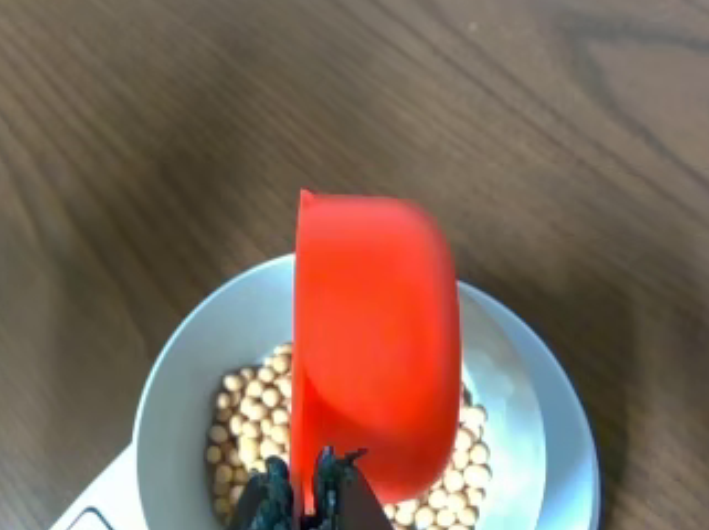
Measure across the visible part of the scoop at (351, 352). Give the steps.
Real size ≈ 3.0 cm
Edges: (290, 352), (460, 352)
Size in pixels = 460 - 290 = 170 px
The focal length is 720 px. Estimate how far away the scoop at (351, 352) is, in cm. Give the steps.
Distance from the camera = focal length · real size / size in pixels = 720 · 3.0 / 170 = 12.7 cm
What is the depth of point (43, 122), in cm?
39.1
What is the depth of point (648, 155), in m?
0.31
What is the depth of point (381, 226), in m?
0.14
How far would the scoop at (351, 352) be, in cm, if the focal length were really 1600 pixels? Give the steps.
Distance from the camera = focal length · real size / size in pixels = 1600 · 3.0 / 170 = 28.2 cm
